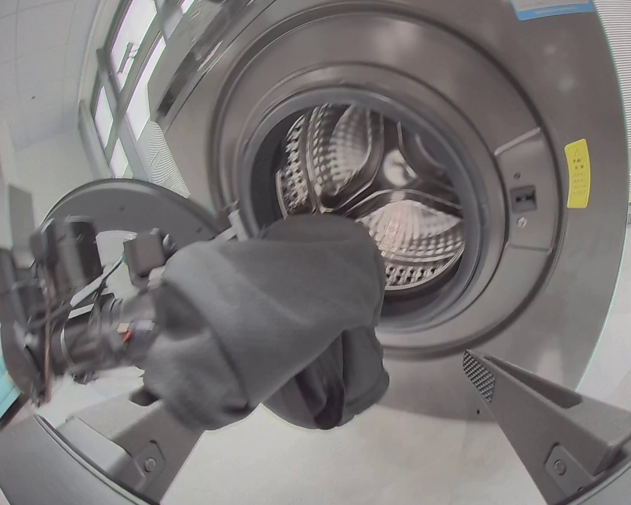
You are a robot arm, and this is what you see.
The camera sees point (287, 65) at a depth of 19.4cm.
Looking through the camera, point (412, 81) is about 14.9cm away.
The camera depth at point (306, 186) is 62.0cm.
The distance between the camera and point (463, 85) comes out to 12.7cm.
From the camera's viewpoint, the closer of point (188, 67) and point (320, 208) is point (188, 67).
The range from the camera to point (477, 189) is 16.3cm.
